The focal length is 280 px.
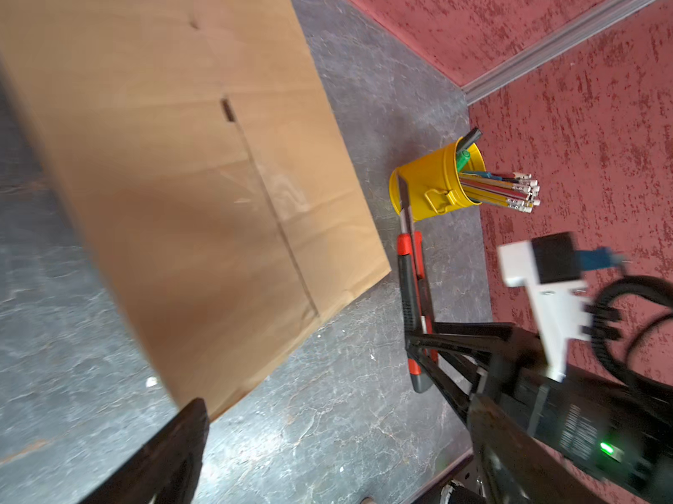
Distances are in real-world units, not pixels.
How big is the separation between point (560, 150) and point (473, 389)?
59.8cm

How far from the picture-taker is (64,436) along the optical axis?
200mm

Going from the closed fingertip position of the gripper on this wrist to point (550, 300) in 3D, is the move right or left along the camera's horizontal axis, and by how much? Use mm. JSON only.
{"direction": "right", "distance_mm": 145}

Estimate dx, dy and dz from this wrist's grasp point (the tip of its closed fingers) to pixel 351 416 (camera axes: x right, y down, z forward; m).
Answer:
(0.019, 0.141, 0.262)

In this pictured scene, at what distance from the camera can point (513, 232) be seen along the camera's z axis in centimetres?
66.0

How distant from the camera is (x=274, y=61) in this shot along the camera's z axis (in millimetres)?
151

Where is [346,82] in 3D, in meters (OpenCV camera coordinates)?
(0.016, -0.241, 0.430)

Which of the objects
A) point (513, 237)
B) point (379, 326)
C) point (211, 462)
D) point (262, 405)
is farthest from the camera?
point (513, 237)

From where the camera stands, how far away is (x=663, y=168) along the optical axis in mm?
482

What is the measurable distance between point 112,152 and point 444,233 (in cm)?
53.5

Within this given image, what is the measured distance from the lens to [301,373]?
1.053 ft

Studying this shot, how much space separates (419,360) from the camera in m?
0.26

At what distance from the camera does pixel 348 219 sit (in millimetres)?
169

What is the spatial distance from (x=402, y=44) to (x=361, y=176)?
0.31 metres

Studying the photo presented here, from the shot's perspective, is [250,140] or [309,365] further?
[309,365]

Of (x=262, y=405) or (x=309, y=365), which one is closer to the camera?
(x=262, y=405)

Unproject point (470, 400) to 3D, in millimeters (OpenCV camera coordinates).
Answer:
(108, 112, 230)

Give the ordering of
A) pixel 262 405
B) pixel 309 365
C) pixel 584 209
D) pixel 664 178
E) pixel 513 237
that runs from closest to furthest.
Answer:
1. pixel 262 405
2. pixel 309 365
3. pixel 664 178
4. pixel 584 209
5. pixel 513 237

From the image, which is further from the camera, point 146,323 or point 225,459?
point 225,459

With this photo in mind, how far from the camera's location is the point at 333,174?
167mm

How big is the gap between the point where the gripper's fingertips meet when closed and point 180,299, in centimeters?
7.0

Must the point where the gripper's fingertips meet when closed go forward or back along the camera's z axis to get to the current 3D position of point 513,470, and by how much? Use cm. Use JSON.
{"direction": "back", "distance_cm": 2.2}

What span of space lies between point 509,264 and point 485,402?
14.5 centimetres

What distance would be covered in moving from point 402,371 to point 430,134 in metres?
0.42

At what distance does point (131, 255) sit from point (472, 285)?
610 mm

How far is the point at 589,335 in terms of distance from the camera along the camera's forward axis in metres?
0.19

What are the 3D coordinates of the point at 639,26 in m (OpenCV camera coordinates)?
(0.549, -0.383, 0.508)
